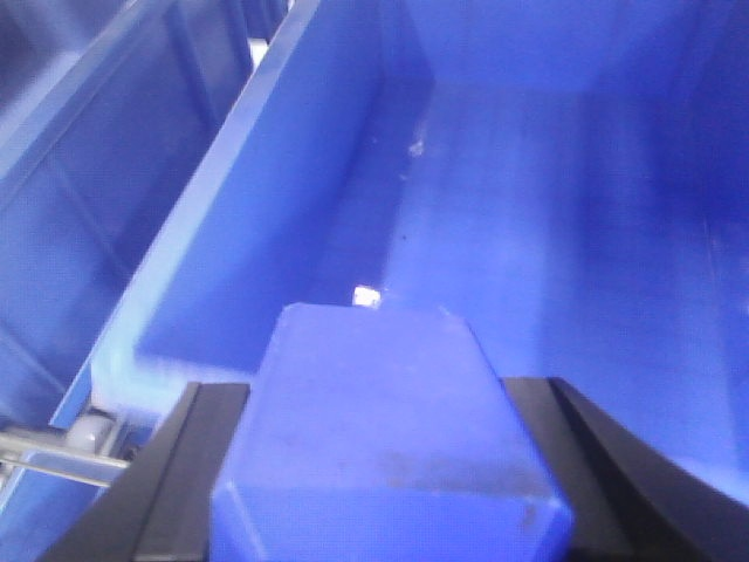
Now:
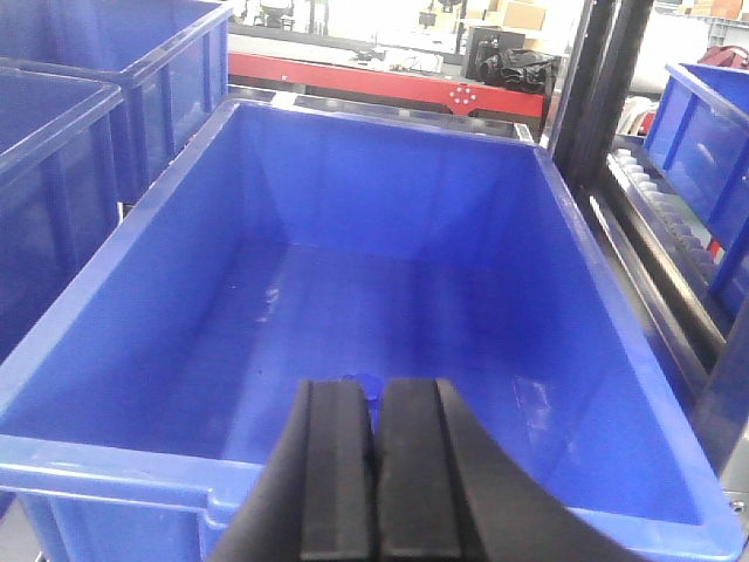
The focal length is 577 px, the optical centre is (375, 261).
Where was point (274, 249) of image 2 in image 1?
[418, 91]
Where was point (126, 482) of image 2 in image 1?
hidden
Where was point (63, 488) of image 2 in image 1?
hidden
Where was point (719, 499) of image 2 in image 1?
out of view
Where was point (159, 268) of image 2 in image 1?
[288, 141]
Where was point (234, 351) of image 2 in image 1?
[377, 217]
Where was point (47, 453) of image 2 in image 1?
[181, 382]
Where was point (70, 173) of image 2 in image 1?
[193, 24]
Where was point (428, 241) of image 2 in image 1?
[608, 69]
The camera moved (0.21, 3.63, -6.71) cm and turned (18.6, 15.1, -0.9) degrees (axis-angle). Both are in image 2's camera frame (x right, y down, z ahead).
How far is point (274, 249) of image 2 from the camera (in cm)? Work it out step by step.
In image 1: (418, 91)
Lens distortion: small
With the camera's turn undone = (418, 91) rotated by (-18.6, -15.1, 0.9) degrees = (266, 282)
Parallax in y = 282 - 249 = 33 px
Pixels from centre = 282 - 261 = 21 px
Depth = (focal length * move down - pixels from centre * move ahead) / parallax = (577 * 3.63 - 21 * (-6.71)) / 33 = (2094.51 - (-140.91)) / 33 = 2235.42 / 33 = 67.7 cm
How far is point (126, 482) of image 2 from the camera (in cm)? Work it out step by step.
In image 1: hidden, so can't triangulate
Depth by eye: about 25.0 cm
